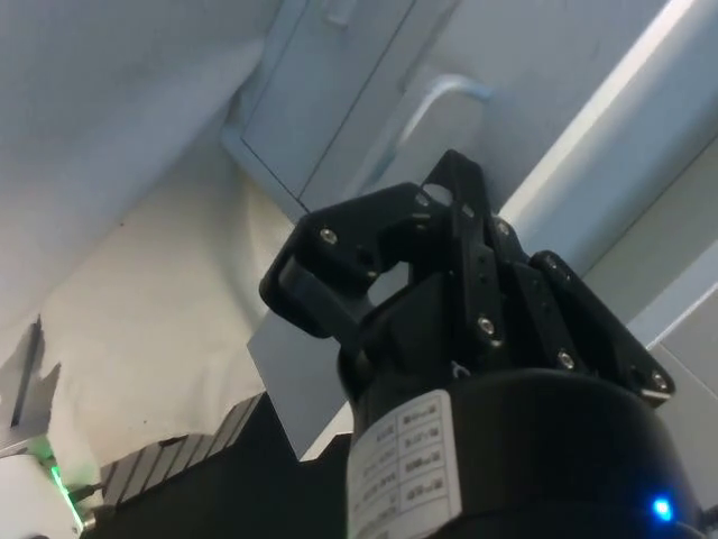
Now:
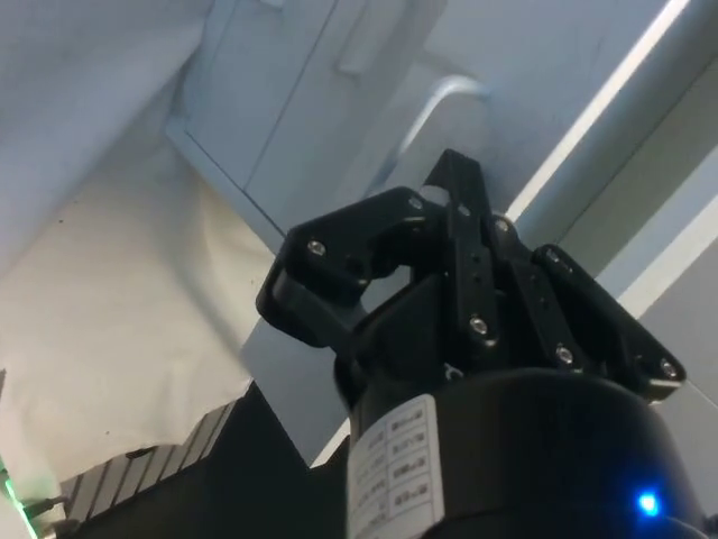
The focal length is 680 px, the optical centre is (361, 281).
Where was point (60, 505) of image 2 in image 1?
[99, 491]
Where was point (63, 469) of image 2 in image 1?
[102, 457]
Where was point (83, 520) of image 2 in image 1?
[115, 504]
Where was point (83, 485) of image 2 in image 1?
[118, 471]
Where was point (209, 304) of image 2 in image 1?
[246, 301]
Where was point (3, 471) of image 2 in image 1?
[50, 457]
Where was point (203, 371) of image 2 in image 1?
[236, 364]
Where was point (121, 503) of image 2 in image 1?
[150, 489]
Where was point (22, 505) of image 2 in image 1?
[67, 491]
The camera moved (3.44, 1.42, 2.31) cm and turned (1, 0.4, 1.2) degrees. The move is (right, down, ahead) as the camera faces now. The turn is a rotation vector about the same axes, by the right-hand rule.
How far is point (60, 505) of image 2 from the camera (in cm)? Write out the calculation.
Match in image 1: (99, 491)
Lens distortion: small
With the camera's turn undone = (99, 491) rotated by (-1, -0.4, -1.2) degrees = (97, 510)
Shift in x = 97 - 60 = 37 px
Pixels from centre = 97 - 361 = -264 px
Depth = (focal length * move right - pixels from centre * move ahead) / shift = (680 * 3.44 - (-264) * 2.31) / 37 = (2339.2 - (-609.84)) / 37 = 2949.04 / 37 = 79.7 cm
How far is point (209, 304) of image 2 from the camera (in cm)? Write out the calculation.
Match in image 1: (246, 301)
Lens distortion: small
With the camera's turn undone = (246, 301) rotated by (-1, -0.4, -1.2) degrees = (242, 315)
Shift in x = 242 - 209 = 33 px
Pixels from centre = 242 - 361 = -119 px
Depth = (focal length * move right - pixels from centre * move ahead) / shift = (680 * 3.44 - (-119) * 2.31) / 33 = (2339.2 - (-274.89)) / 33 = 2614.09 / 33 = 79.2 cm
